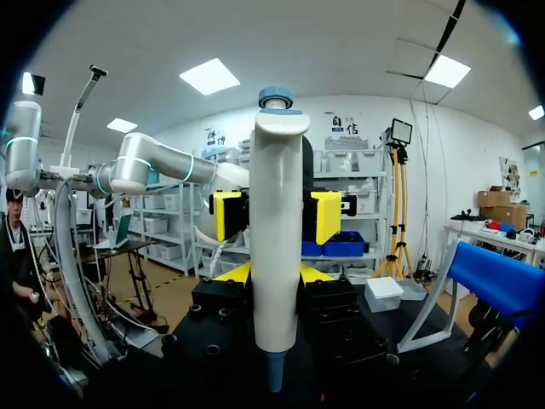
Pixel (215, 83) vs pixel (149, 314): is the first one nearer the camera?
(1) No (2) Yes
Answer: (1)
Pixel (177, 163) vs pixel (243, 142): is the first one nearer the camera?
(1) Yes (2) No
Answer: (1)
Pixel (210, 129) vs pixel (364, 151): is the first one nearer the camera?
(1) Yes (2) No
Answer: (2)
How far is pixel (243, 142) to pixel (364, 151)?
(1) 2.60 m (2) 1.36 m
Answer: (2)
Tell me how far into the scene pixel (389, 141) sits, measured from the camera.
(1) 2.95 m (2) 0.62 m (3) 1.36 m
Answer: (3)
Using depth, how far is pixel (177, 163) from pixel (210, 129)?
(1) 2.59 m (2) 7.57 m (3) 12.95 m (4) 4.42 m
Answer: (1)
